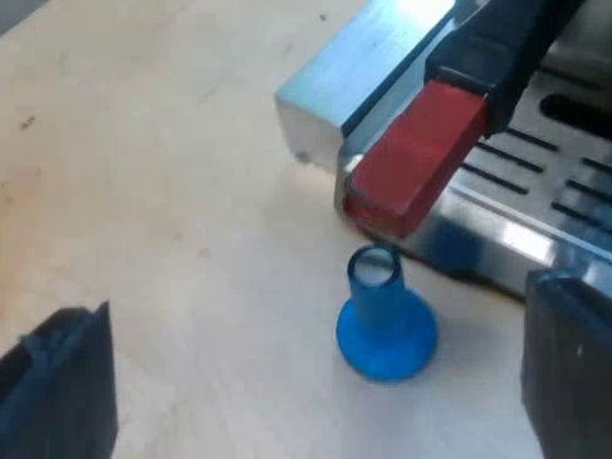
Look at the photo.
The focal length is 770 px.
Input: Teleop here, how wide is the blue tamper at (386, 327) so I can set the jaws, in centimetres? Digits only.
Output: 4.7
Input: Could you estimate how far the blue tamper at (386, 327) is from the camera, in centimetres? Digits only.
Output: 35.4
